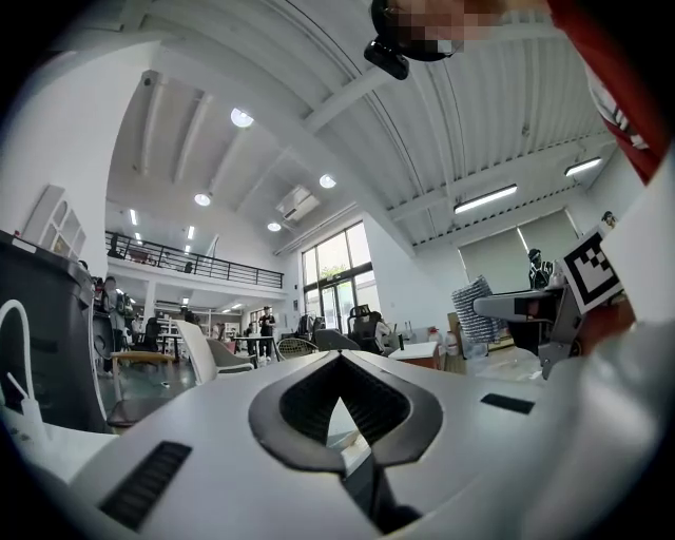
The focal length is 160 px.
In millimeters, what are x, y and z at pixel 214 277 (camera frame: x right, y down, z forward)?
(-4077, 141, 4563)

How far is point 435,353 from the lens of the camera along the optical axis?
128.3 cm

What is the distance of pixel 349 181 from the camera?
5.379 feet

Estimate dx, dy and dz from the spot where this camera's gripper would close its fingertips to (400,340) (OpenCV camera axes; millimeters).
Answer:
(668, 662, 1469)

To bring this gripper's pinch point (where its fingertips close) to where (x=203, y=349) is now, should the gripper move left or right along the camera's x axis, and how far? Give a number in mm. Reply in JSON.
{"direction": "left", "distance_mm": 831}

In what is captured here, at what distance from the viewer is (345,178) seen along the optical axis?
1.59 metres

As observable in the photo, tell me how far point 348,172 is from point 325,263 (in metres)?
4.57

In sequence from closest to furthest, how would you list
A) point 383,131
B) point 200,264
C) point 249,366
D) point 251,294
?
point 249,366 < point 383,131 < point 200,264 < point 251,294

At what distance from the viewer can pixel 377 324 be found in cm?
201.1

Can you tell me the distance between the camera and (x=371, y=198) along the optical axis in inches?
78.11

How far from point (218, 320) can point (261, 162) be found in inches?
213.47

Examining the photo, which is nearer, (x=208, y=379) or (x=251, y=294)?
(x=208, y=379)

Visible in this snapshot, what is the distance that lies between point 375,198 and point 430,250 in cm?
253.8

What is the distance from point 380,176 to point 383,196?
41.2 cm

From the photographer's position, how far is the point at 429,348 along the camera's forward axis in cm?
139.7

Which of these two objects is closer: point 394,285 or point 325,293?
point 394,285

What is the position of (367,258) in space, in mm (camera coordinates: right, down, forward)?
(966, -469, 5014)

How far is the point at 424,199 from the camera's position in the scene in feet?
7.19

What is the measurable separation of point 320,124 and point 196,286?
5.50m

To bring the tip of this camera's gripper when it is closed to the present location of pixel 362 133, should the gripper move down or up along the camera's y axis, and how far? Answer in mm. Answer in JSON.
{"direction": "up", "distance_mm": 1473}

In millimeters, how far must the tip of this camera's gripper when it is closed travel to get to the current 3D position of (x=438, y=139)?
1983

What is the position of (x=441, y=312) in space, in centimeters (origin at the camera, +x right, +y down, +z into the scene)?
(251.9, 94.7, 341.4)

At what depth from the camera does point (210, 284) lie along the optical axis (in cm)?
441.6

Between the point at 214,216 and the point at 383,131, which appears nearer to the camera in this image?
the point at 383,131

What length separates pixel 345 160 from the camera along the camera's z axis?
5.175ft

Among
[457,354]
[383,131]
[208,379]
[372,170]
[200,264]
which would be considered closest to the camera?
[208,379]

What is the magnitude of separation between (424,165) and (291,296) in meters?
6.04
